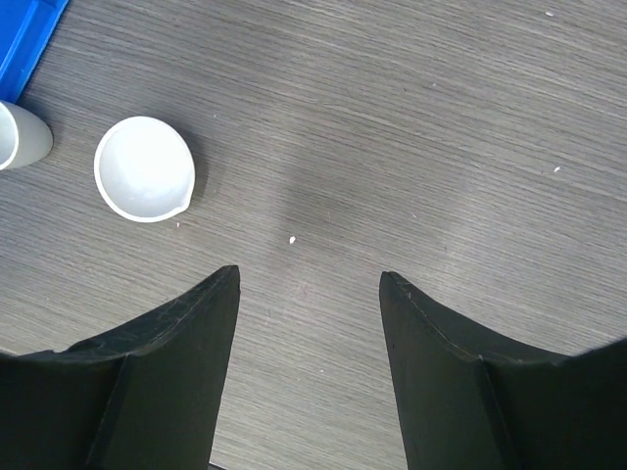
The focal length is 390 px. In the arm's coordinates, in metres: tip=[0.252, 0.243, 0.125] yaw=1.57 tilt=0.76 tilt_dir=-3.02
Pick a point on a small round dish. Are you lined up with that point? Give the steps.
Small round dish: pixel (144, 173)
Going straight down, the gripper lands at: (330, 242)
Gap right in the image ≈ -0.121 m
Gap up in the image ≈ 0.045 m
Image right, in the arm's axes = (cos(yaw), sin(yaw)) = (cos(1.57), sin(1.57)) = (0.001, 1.000)
Image up, in the arm's axes = (-sin(yaw), cos(yaw)) = (-1.000, 0.001)
Move = gap right · image right + gap up · image up = -0.121 · (0.001, 1.000) + 0.045 · (-1.000, 0.001) = (-0.045, -0.121) m
Goal = tip + move = (0.252, 0.243) + (-0.045, -0.121) = (0.207, 0.122) m
Distance to move = √((-0.045)² + (-0.121)²) = 0.129 m
Lined up (within 0.02 m)? 0.129 ≥ 0.02, so no
